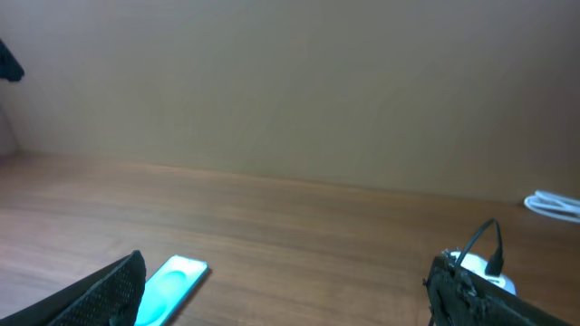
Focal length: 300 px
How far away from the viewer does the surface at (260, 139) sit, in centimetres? Approx. 68.8 centimetres
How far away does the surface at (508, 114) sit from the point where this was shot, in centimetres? Approx. 54.2 centimetres
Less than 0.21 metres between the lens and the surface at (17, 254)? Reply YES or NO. NO
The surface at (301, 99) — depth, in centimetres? Approx. 62.4 centimetres
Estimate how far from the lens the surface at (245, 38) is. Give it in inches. Approx. 23.6 inches
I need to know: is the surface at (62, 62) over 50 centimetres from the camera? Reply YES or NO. YES
